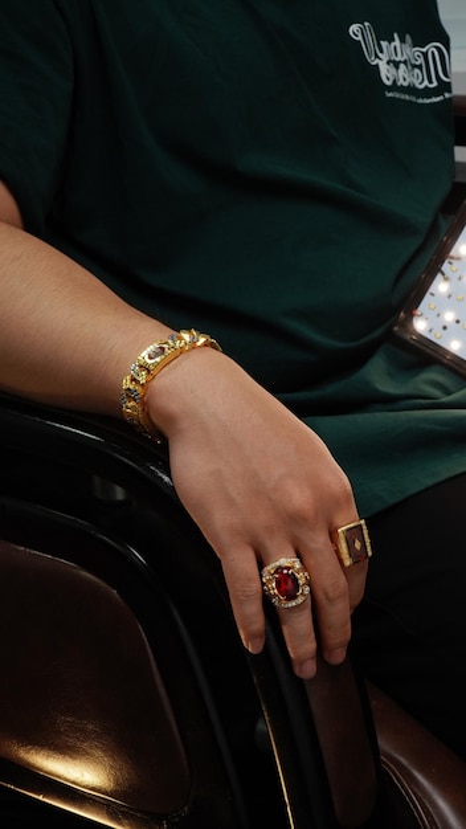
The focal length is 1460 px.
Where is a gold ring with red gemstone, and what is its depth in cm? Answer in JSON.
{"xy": [286, 583], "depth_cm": 75.1}
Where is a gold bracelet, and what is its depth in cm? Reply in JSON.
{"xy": [151, 371], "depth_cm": 78.1}
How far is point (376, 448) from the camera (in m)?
0.936
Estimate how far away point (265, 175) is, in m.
1.004
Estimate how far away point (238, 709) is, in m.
0.805
